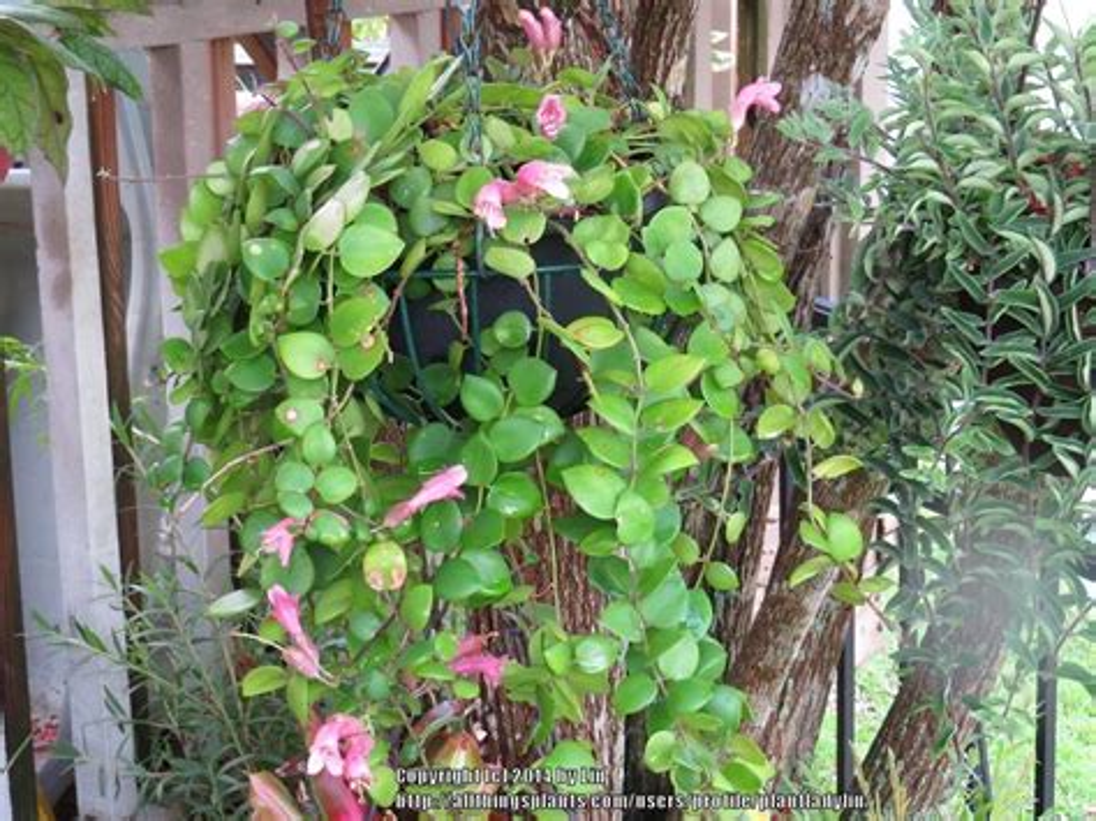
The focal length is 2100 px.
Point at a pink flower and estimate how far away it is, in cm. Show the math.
Pixel: (297, 632)
Edge pixels: (276, 586), (310, 676)
Apparent size = sqrt((310 - 276)^2 + (676 - 586)^2) = 96 px
Real size ≈ 7.4 cm
Distance = focal length * real size / apparent size = 2100 * 7.4 / 96 = 161.9 cm
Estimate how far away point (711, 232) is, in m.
1.637
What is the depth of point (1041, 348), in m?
1.703
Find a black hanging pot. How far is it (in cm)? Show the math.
Pixel: (507, 299)
Edge pixels: (394, 350), (664, 204)
Apparent size = sqrt((664 - 394)^2 + (350 - 204)^2) = 307 px
Real size ≈ 23.6 cm
Distance = focal length * real size / apparent size = 2100 * 23.6 / 307 = 161.4 cm
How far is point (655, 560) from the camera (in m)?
1.581
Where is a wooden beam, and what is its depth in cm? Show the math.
Pixel: (112, 299)
Edge pixels: (89, 82), (130, 572)
Apparent size = sqrt((130 - 89)^2 + (572 - 82)^2) = 492 px
Real size ≈ 57.8 cm
Distance = focal length * real size / apparent size = 2100 * 57.8 / 492 = 246.7 cm
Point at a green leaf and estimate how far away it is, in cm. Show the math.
Pixel: (102, 63)
Edge pixels: (65, 33), (139, 93)
Apparent size = sqrt((139 - 65)^2 + (93 - 33)^2) = 95 px
Real size ≈ 9.1 cm
Distance = focal length * real size / apparent size = 2100 * 9.1 / 95 = 201.2 cm
